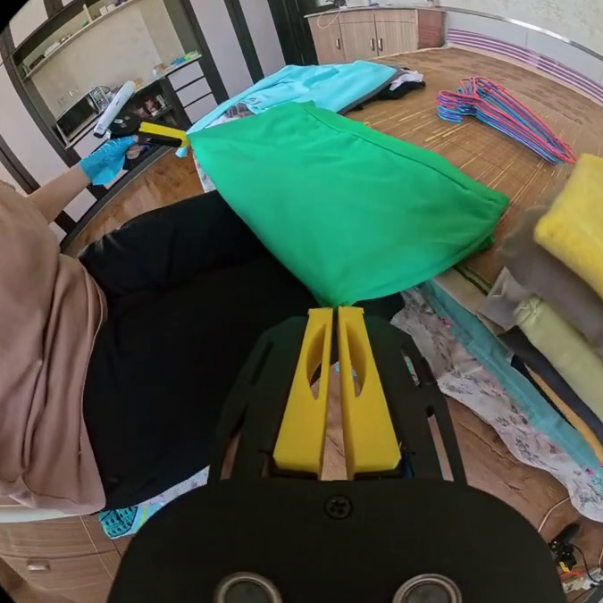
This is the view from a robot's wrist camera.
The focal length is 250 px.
What's the depth to the point at x=339, y=536? I need it in mm. No need to be exact.

Approximately 36 millimetres.

What's the depth to the point at x=526, y=337? I need it in mm. No need to be exact.

Approximately 147 millimetres.

What's the depth to the point at x=455, y=139? I need it in mm. No need to be exact.

Approximately 383 millimetres.

What's the depth to the point at x=558, y=299? I need it in mm. No need to be exact.

Approximately 98 millimetres.

What's the depth to the point at x=417, y=399? I need it in mm. No need to be exact.

Approximately 69 millimetres.

What's the depth to the point at x=271, y=455? I need it in mm. No need to be exact.

Approximately 60 millimetres.

